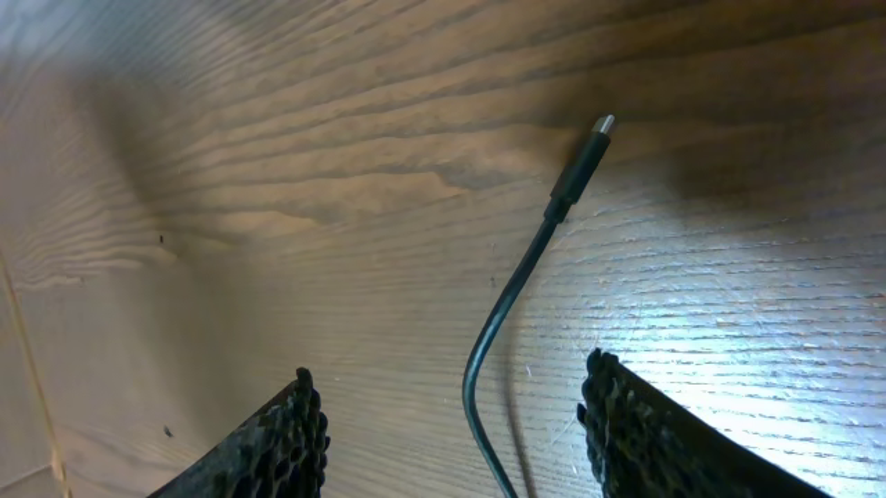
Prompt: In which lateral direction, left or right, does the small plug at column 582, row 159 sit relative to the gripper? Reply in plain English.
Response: Compared with the jaws, the small plug at column 582, row 159 is off to the right.

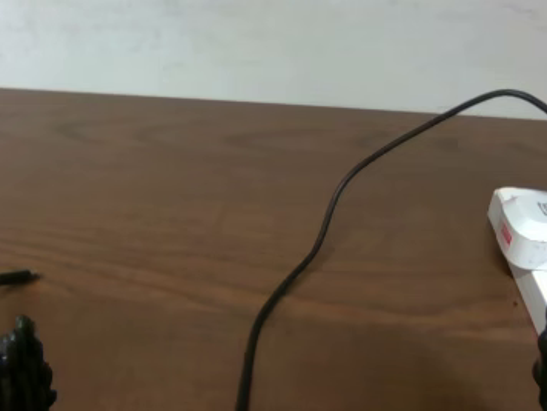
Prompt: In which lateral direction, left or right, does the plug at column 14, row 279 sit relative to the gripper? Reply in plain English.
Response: Compared with the jaws, the plug at column 14, row 279 is off to the left.

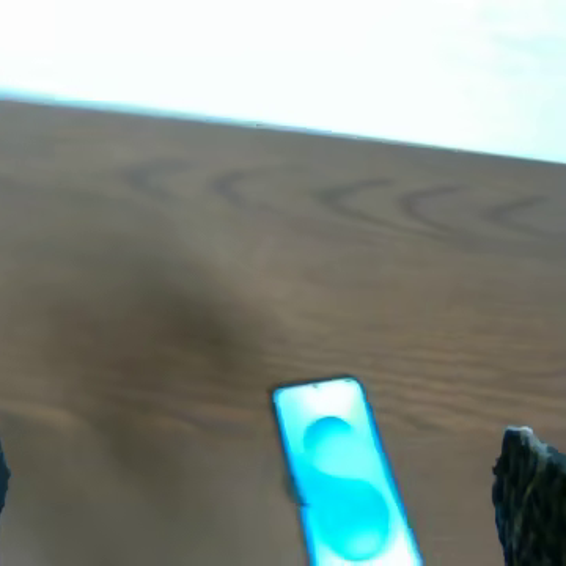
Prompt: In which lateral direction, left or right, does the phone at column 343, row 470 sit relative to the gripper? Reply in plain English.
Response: Compared with the jaws, the phone at column 343, row 470 is off to the right.

